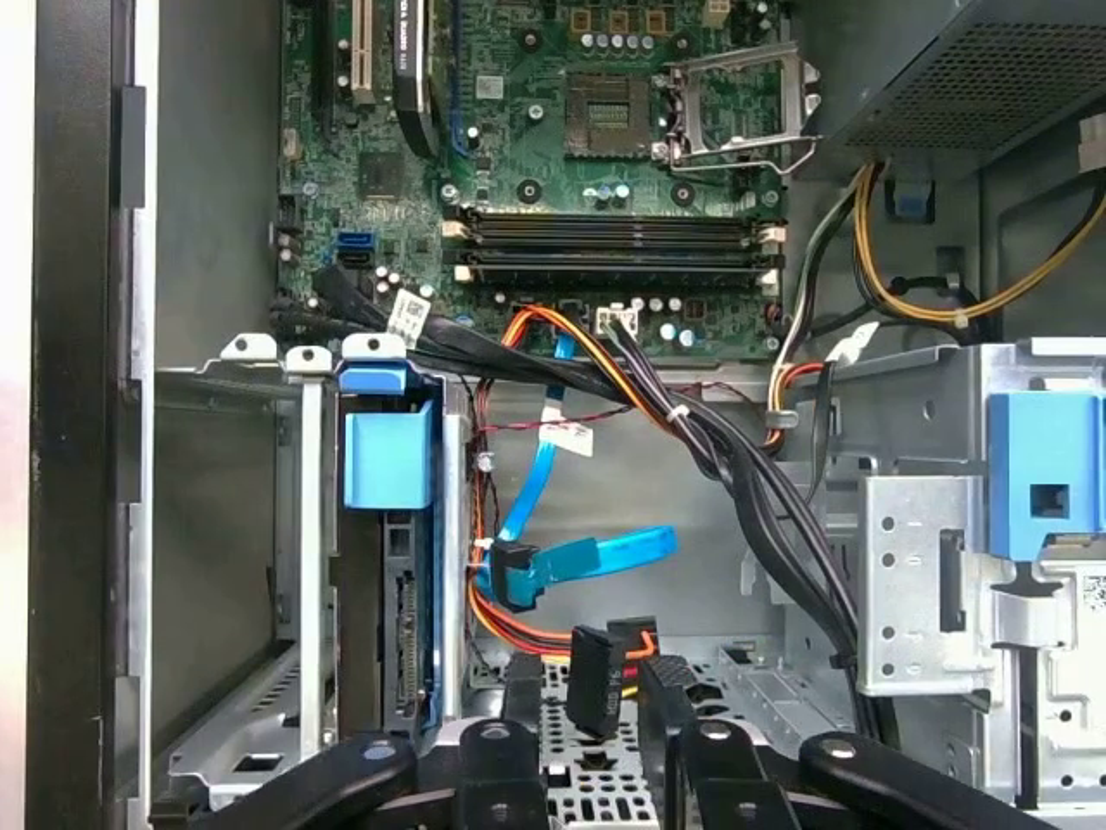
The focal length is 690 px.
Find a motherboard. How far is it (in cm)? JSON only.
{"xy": [540, 191], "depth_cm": 33.0}
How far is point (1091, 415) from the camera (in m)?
0.181
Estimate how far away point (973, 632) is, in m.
0.188
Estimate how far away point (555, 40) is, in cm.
33.3
